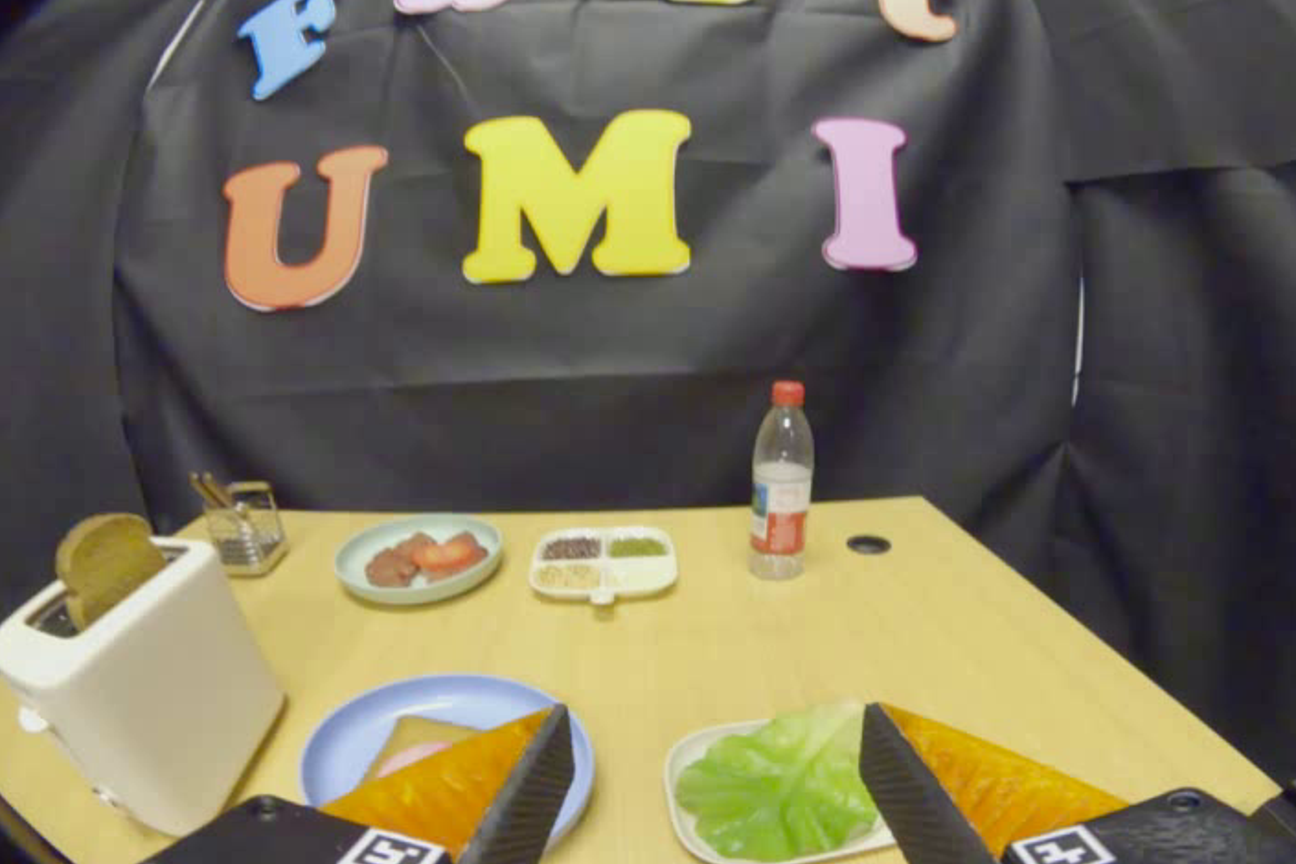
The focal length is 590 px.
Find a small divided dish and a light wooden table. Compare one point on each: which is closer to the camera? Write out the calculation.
Small divided dish: at (603, 565), depth ≈ 61.9 cm
Light wooden table: at (736, 642), depth ≈ 51.1 cm
Comparison: 51.1 < 61.9
Closer to the camera: light wooden table
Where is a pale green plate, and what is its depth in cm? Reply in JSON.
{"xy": [420, 559], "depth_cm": 58.4}
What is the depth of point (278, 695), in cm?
31.9
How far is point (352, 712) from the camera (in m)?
0.323
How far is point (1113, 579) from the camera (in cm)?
87.4
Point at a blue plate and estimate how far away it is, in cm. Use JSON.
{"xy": [350, 734], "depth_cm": 30.8}
